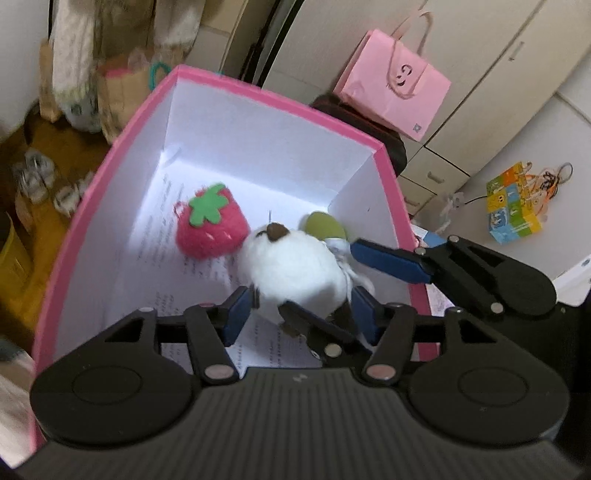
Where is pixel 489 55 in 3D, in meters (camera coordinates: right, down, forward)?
(0.677, -0.609, 0.652)

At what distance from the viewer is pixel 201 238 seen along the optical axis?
199mm

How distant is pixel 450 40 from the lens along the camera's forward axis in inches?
25.71

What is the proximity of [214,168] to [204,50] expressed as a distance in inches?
35.75

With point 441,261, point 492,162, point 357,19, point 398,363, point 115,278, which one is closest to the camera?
point 398,363

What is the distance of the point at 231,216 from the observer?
214mm

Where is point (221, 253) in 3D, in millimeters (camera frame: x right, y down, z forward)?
(-60, 20, 212)

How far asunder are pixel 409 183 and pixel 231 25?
101.5cm

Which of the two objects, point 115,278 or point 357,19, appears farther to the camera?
point 357,19

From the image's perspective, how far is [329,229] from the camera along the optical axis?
258 millimetres

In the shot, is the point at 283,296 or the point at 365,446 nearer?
the point at 365,446

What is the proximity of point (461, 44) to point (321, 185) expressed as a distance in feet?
2.812

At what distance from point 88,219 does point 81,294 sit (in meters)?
0.038

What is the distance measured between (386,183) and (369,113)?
65.3cm

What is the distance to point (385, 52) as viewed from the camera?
26.61 inches

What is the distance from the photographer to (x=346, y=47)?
0.741 m

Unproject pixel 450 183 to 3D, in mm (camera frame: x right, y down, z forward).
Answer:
(724, -213, 1160)

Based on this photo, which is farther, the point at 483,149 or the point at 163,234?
the point at 483,149

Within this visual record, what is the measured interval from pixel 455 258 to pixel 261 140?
0.190 metres

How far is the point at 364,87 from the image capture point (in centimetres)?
72.7

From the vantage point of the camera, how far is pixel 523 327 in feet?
0.307

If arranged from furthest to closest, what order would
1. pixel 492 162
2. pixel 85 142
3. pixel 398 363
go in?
1. pixel 492 162
2. pixel 85 142
3. pixel 398 363

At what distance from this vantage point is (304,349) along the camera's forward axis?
0.713 feet
